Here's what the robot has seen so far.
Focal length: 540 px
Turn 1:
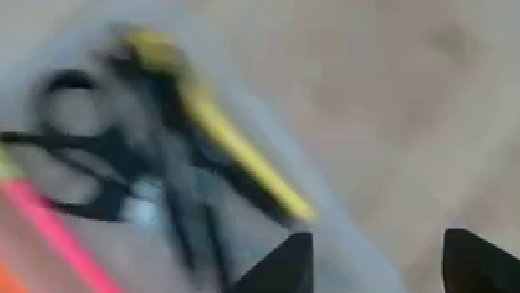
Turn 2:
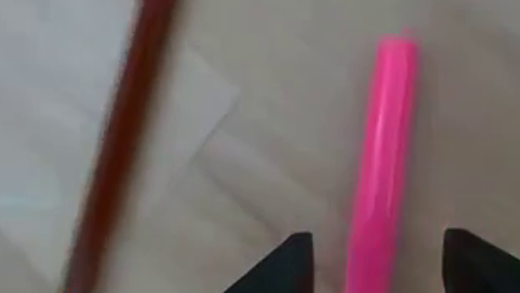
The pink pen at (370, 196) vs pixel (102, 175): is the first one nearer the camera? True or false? true
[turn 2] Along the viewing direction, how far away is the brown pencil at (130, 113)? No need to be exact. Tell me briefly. Around 0.15 meters.
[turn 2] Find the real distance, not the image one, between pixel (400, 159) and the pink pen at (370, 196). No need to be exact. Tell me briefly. 0.01 meters or so.
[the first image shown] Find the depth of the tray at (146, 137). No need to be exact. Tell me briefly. Approximately 0.29 meters.
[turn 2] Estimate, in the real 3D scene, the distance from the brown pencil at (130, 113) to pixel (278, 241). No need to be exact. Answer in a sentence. It comes to 0.05 meters.
